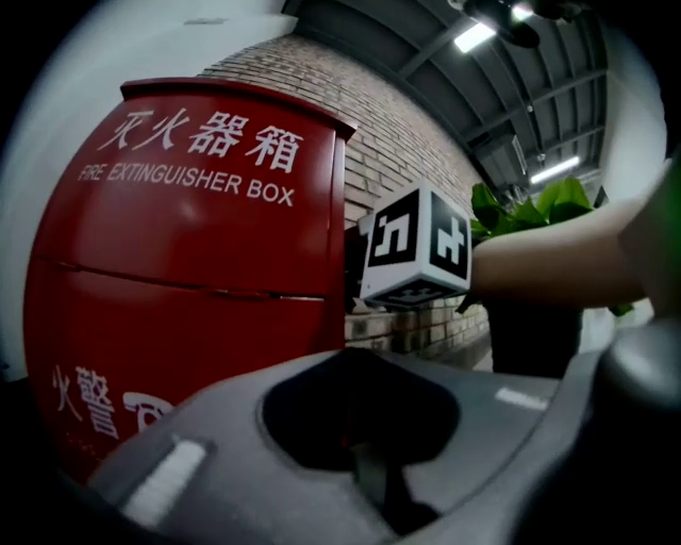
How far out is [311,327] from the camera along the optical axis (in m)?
0.119

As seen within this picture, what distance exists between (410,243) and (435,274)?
24mm

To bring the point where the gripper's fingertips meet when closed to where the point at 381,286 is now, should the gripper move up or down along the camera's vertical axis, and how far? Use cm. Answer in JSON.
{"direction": "up", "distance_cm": 4.2}

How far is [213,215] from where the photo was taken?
0.094 metres

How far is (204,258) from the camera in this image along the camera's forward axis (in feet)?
0.289

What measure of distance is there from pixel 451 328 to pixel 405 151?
865 mm

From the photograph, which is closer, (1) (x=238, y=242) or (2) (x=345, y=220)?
(1) (x=238, y=242)

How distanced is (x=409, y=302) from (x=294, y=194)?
0.136m

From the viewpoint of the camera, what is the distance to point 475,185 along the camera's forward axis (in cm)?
25.8

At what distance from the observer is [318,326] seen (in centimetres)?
12.2

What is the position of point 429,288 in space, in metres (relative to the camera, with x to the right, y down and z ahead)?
(0.056, 0.012, 0.101)

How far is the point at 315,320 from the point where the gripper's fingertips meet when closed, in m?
0.037

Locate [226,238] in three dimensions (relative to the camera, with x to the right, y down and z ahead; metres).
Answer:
(-0.085, -0.023, 0.097)

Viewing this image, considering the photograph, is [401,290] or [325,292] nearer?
[401,290]

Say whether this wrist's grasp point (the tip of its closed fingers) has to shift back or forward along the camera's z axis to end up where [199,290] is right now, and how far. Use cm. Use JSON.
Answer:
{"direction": "back", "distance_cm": 2.6}

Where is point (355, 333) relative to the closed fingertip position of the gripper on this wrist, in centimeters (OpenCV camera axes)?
(1.4, 9.0, 24.1)

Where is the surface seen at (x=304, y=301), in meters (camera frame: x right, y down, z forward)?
(-0.032, 0.024, 0.121)

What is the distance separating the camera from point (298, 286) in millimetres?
120

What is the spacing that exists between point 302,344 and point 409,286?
0.087 metres

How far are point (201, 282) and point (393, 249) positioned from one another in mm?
132

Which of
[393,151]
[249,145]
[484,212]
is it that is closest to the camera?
[249,145]

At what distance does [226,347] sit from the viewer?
8.6cm

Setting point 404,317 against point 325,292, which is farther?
point 404,317

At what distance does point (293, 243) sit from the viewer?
0.405 feet

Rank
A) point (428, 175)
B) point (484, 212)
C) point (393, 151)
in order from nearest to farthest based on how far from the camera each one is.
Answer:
point (484, 212) < point (393, 151) < point (428, 175)

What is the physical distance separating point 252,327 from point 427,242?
0.410 feet

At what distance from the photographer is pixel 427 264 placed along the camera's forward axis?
0.280 ft
